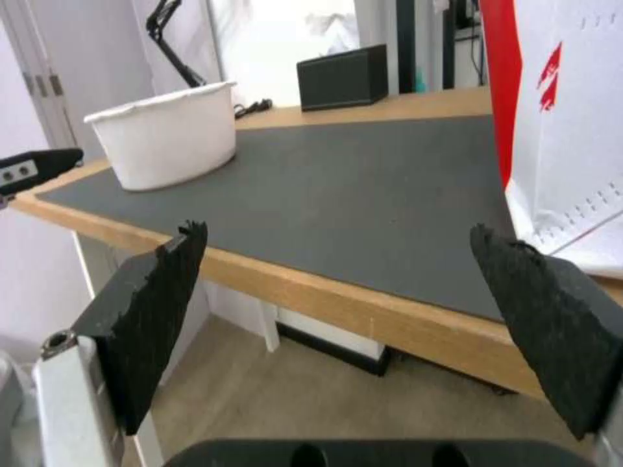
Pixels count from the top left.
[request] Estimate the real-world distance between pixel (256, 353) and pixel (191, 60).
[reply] 924 mm.
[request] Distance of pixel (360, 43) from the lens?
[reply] 880 mm.
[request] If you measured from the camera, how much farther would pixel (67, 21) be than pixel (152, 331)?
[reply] 915 mm.
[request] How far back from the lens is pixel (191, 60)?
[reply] 1147 mm.
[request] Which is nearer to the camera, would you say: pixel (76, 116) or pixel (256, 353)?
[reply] Pixel (76, 116).
